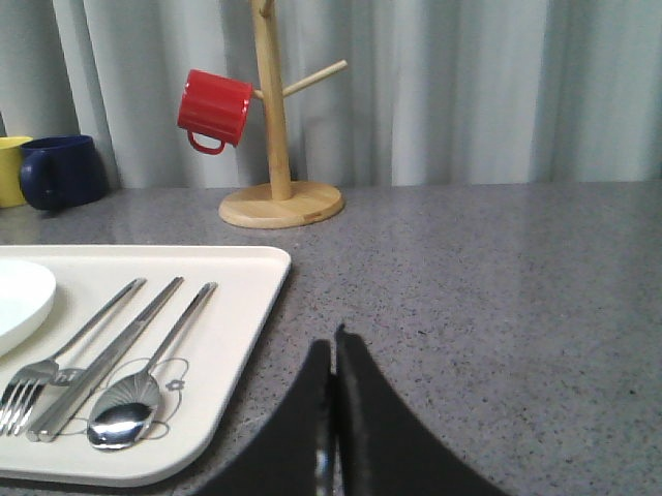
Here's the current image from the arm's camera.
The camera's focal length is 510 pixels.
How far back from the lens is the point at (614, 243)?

Approximately 0.475 m.

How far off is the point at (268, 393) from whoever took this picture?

Approximately 0.306 m.

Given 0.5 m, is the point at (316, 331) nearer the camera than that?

Yes.

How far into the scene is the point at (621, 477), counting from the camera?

Approximately 0.237 m.

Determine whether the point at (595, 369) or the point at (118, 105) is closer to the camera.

The point at (595, 369).

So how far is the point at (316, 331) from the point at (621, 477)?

Approximately 0.197 m.

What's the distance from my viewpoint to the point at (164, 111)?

Approximately 0.703 m.

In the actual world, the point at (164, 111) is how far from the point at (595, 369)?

Approximately 0.605 m.

